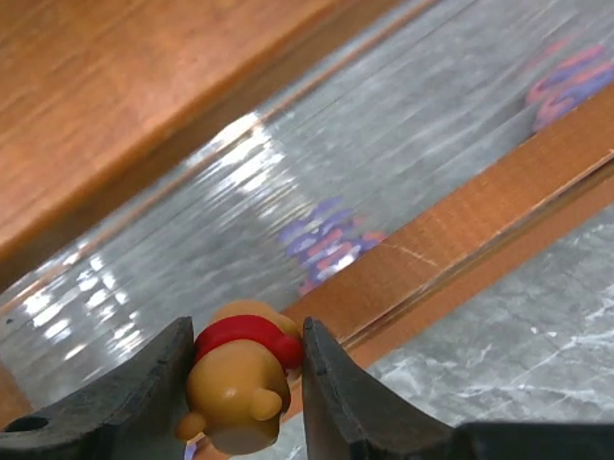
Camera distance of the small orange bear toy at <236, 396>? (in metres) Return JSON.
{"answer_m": 0.123}
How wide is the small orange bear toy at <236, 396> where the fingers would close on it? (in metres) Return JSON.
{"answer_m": 0.025}
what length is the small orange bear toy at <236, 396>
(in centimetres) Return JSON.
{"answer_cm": 4.2}
